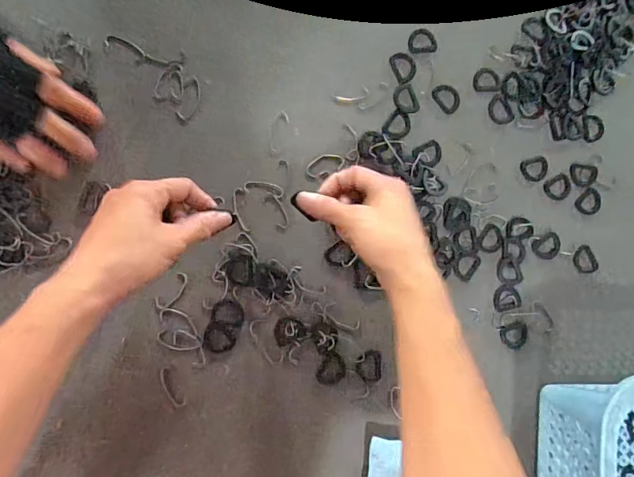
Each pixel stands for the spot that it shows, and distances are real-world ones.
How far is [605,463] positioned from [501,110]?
0.322m

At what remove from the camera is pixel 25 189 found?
0.372m

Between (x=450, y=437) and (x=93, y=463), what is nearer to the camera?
(x=450, y=437)

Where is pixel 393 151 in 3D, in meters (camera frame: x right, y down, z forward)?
(0.074, -0.084, 0.434)

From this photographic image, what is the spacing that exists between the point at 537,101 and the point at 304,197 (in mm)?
279

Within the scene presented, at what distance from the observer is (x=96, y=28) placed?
1.301 feet

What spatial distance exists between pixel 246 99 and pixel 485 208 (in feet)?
0.842

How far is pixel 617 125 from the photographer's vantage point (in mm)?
478

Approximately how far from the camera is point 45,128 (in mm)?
364

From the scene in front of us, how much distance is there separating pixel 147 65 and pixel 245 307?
23.5cm

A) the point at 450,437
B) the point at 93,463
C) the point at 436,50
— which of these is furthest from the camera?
the point at 436,50

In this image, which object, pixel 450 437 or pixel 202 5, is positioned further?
pixel 202 5

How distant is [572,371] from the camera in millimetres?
467

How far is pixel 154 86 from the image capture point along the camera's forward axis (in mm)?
403

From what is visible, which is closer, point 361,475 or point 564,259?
point 361,475

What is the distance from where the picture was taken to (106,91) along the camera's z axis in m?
0.395

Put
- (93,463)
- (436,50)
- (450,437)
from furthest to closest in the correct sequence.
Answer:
(436,50) → (93,463) → (450,437)

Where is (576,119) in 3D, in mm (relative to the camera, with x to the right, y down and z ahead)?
(271, -124, 471)

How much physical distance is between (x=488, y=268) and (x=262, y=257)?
224 millimetres

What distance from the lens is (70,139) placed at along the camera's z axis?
0.370m

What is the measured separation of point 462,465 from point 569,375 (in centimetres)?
28.6

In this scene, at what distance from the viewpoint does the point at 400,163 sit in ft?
1.422

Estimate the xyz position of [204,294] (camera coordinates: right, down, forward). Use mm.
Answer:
(-100, 50, 400)
